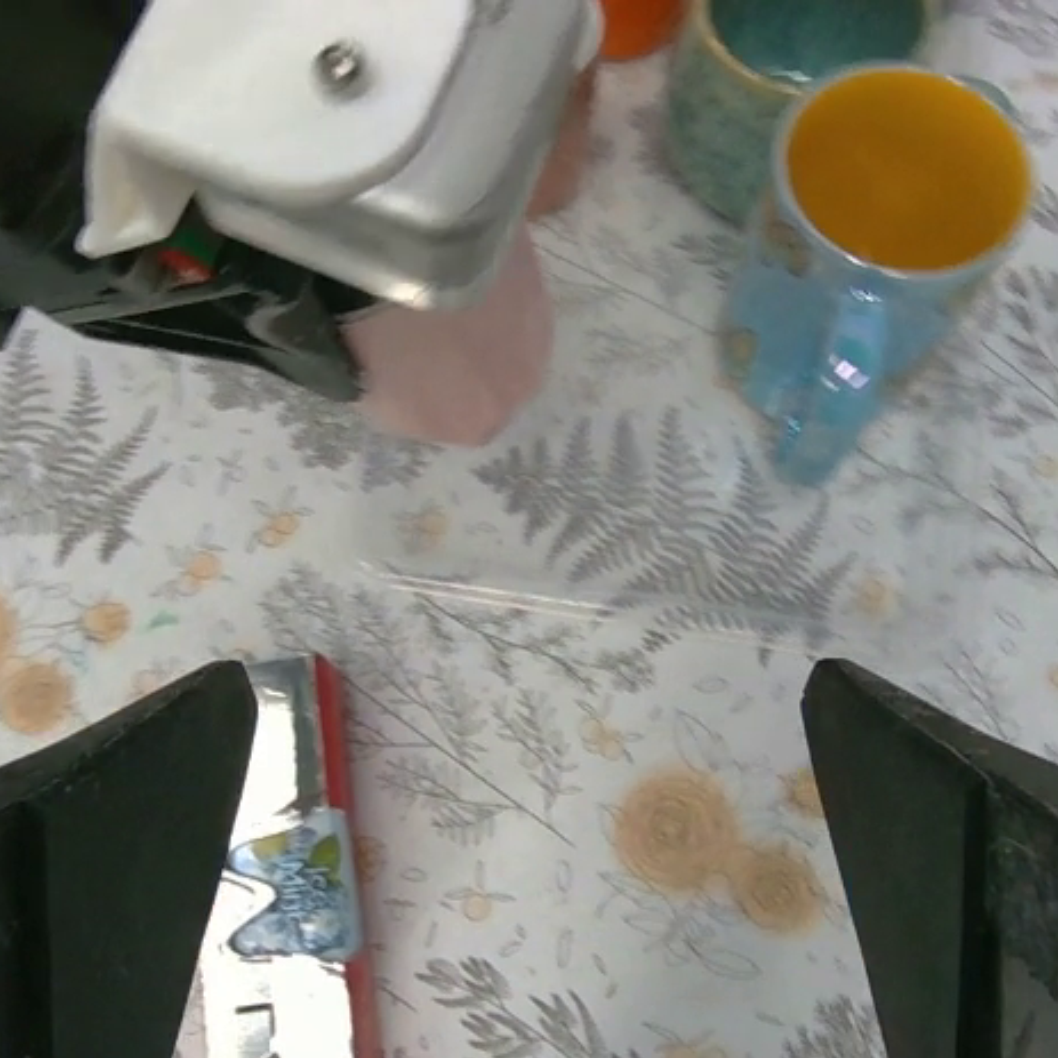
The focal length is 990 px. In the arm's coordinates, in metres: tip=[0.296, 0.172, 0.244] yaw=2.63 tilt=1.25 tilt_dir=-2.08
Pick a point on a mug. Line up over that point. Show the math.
Mug: at (896, 199)
Going straight down, the gripper lands at: (547, 837)
Gap right in the image ~ 0.135 m
Gap up in the image ~ 0.220 m
Image right, in the arm's axes = (cos(yaw), sin(yaw)) = (cos(2.63), sin(2.63)) = (-0.872, 0.490)
Image up, in the arm's axes = (-sin(yaw), cos(yaw)) = (-0.490, -0.872)
Move = gap right * image right + gap up * image up = 0.135 * (-0.872, 0.490) + 0.220 * (-0.490, -0.872) = (-0.226, -0.126) m
Goal = tip + move = (0.296, 0.172) + (-0.226, -0.126) = (0.070, 0.046) m
Length of the move = sqrt((-0.226)**2 + (-0.126)**2) = 0.259 m
Lined up before the move (within 0.02 m)? 0.259 >= 0.02, so no
